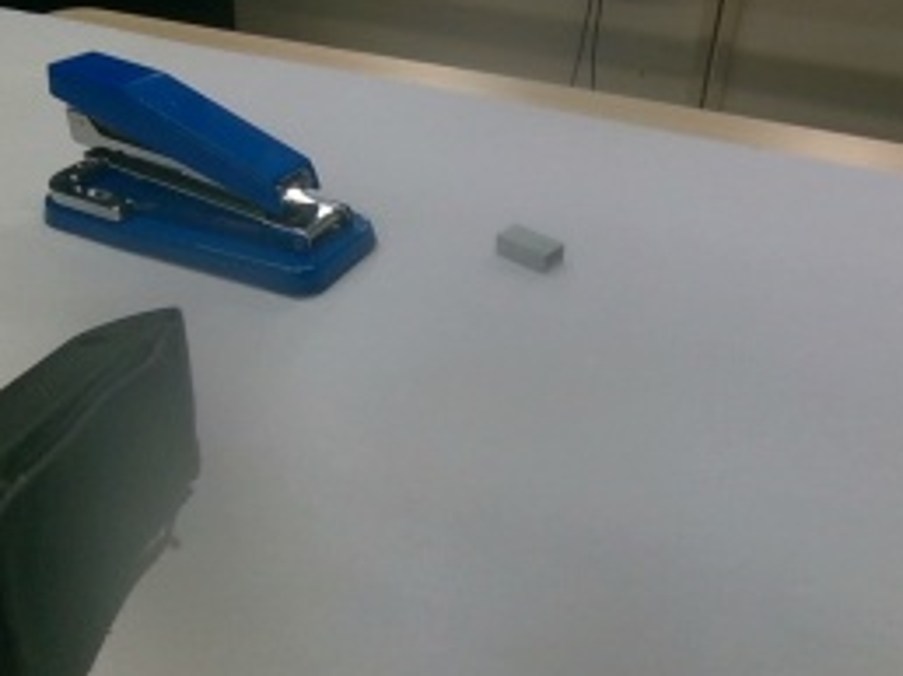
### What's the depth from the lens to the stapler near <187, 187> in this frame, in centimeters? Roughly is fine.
28 centimeters

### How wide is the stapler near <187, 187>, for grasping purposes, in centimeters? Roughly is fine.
6 centimeters

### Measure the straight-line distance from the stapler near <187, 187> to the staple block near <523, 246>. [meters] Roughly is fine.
0.13 meters

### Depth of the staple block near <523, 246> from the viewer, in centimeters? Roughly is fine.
29 centimeters

